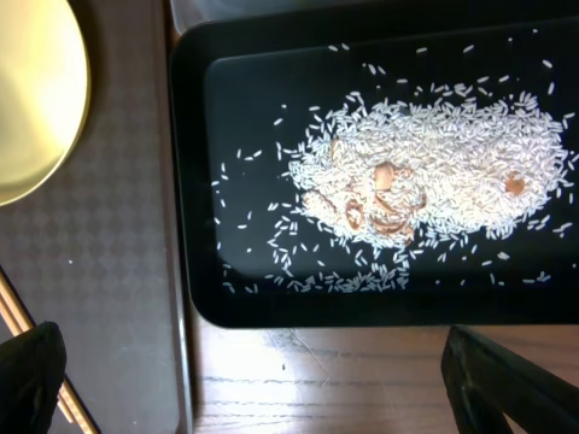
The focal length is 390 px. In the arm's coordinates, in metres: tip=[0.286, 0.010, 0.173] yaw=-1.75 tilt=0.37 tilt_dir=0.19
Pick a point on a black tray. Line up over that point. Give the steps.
Black tray: at (253, 65)
Going straight down, the gripper lands at: (285, 243)
Error right in the picture ≈ -0.022 m
Error up in the picture ≈ 0.122 m
Picture right, in the arm's axes = (cos(yaw), sin(yaw)) = (cos(-1.75), sin(-1.75)) = (-0.178, -0.984)
Picture up, in the arm's axes = (-sin(yaw), cos(yaw)) = (0.984, -0.178)
Move = error right · picture right + error up · picture up = -0.022 · (-0.178, -0.984) + 0.122 · (0.984, -0.178) = (0.124, 0.000) m
New position = tip + move = (0.286, 0.010) + (0.124, 0.000) = (0.410, 0.010) m
Distance to move = √(0.124² + 0.000²) = 0.124 m
Lined up before moving (within 0.02 m)? 0.124 ≥ 0.02, so no
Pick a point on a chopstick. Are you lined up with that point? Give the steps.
Chopstick: at (12, 311)
Going straight down, the gripper lands at: (285, 243)
Error right in the picture ≈ -0.218 m
Error up in the picture ≈ -0.062 m
Picture right, in the arm's axes = (cos(yaw), sin(yaw)) = (cos(-1.75), sin(-1.75)) = (-0.178, -0.984)
Picture up, in the arm's axes = (-sin(yaw), cos(yaw)) = (0.984, -0.178)
Move = error right · picture right + error up · picture up = -0.218 · (-0.178, -0.984) + (-0.062) · (0.984, -0.178) = (-0.022, 0.226) m
New position = tip + move = (0.286, 0.010) + (-0.022, 0.226) = (0.264, 0.236) m
Distance to move = √((-0.022)² + 0.226²) = 0.227 m
Lined up (within 0.02 m)? 0.227 ≥ 0.02, so no
